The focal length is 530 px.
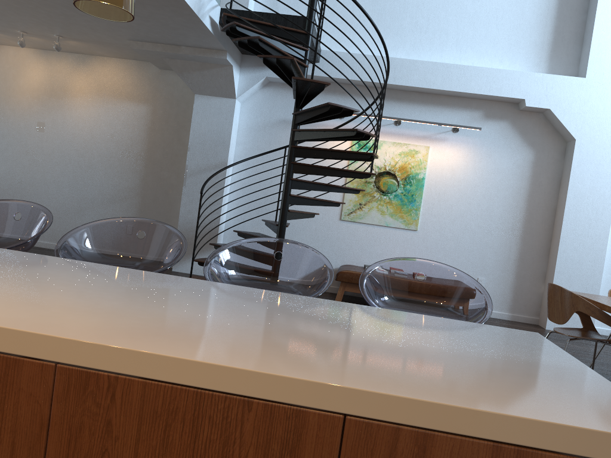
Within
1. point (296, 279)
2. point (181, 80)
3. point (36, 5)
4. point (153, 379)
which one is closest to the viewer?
point (153, 379)

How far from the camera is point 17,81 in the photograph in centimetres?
810

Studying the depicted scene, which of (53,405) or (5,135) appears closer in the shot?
(53,405)

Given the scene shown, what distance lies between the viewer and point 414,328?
157 centimetres

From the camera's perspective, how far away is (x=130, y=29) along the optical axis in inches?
250

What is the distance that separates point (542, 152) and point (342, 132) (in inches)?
130

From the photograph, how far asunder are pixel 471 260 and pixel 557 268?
1101mm

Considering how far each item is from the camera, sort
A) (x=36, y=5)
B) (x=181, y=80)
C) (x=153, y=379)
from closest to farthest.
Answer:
(x=153, y=379) → (x=36, y=5) → (x=181, y=80)

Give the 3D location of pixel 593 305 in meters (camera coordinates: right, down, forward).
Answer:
(2.20, 0.59, 4.04)

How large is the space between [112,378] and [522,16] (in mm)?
7801

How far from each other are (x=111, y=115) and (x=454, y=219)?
526 cm

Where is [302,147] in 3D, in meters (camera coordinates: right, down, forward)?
(-0.04, -0.94, 6.06)

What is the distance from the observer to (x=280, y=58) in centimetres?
520

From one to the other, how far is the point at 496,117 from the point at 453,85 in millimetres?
793

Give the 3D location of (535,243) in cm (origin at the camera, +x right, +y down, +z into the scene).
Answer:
(319, 19, 733)

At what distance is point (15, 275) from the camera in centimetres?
153

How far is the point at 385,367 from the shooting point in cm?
111

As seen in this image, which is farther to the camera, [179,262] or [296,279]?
[179,262]

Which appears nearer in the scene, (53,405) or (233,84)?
(53,405)

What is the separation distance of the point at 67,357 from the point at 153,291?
0.56m

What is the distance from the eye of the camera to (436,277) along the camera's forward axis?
231 centimetres

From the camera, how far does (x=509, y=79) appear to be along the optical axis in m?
7.02

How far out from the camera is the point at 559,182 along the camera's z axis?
727cm
